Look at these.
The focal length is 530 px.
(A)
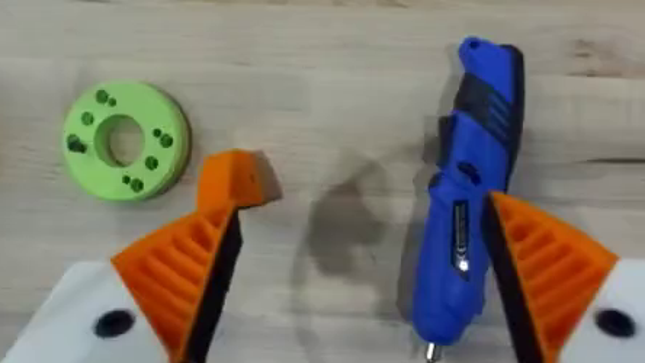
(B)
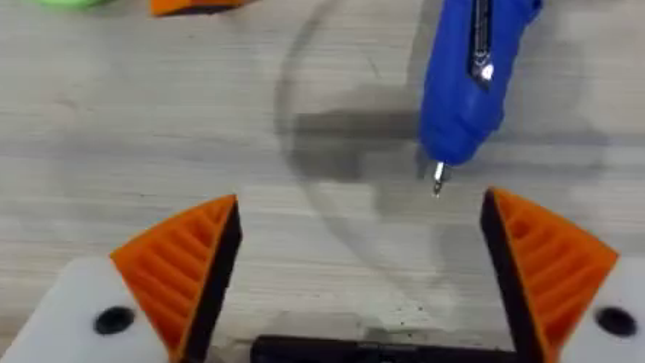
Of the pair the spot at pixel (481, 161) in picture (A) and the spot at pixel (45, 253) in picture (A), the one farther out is the spot at pixel (45, 253) in picture (A).
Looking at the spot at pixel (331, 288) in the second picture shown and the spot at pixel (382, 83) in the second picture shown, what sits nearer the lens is the spot at pixel (382, 83) in the second picture shown.
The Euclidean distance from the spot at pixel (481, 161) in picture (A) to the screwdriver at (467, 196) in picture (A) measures 0.024m.
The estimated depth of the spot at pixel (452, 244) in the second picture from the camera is 0.358m.
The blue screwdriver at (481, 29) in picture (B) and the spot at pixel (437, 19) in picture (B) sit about 0.048m from each other.
